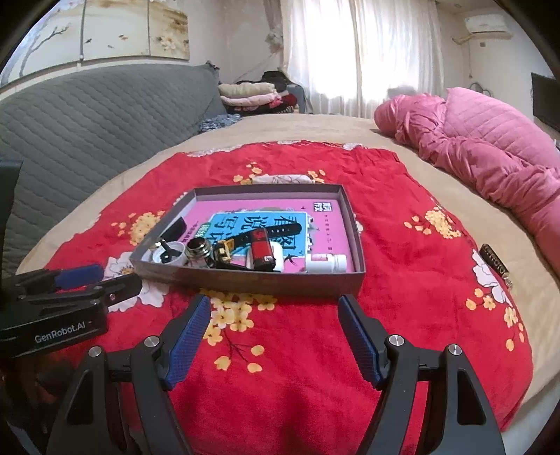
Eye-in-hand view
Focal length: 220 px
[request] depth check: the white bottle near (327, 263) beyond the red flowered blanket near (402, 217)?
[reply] no
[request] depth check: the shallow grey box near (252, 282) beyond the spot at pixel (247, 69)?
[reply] no
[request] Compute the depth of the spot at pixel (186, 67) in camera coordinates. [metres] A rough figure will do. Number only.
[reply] 1.13
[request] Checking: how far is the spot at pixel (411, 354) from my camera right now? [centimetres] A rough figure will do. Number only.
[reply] 6
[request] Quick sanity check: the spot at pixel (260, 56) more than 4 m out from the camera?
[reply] no
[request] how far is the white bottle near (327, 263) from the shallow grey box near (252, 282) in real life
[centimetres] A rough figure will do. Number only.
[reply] 8
